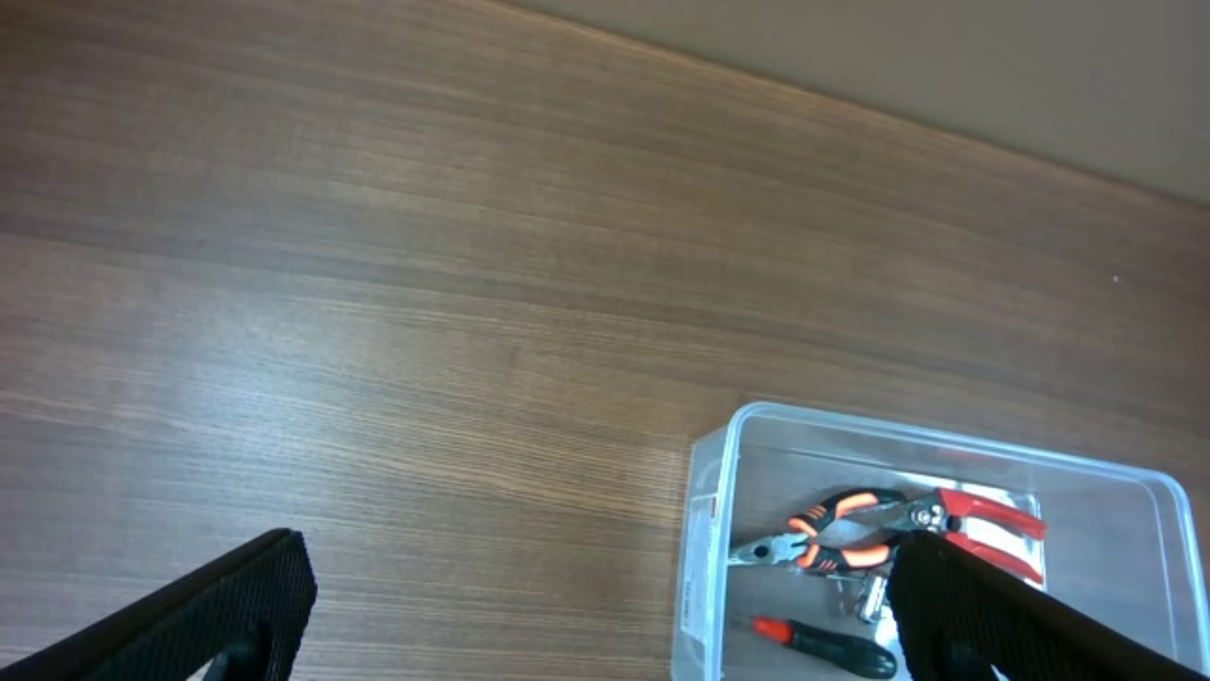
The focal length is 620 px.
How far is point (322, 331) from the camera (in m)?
0.403
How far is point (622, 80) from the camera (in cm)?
50.0
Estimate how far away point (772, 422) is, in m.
0.390
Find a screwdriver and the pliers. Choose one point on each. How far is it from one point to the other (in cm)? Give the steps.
Screwdriver: at (855, 653), depth ≈ 40.4 cm
Pliers: at (876, 507), depth ≈ 43.4 cm
Gap in the image plane ≈ 9.3 cm
Depth gap = 43.4 − 40.4 = 3.0 cm
Straight-line distance = √(gap in the image plane² + depth gap²) = √(9.3² + 3.0²) = 9.8 cm
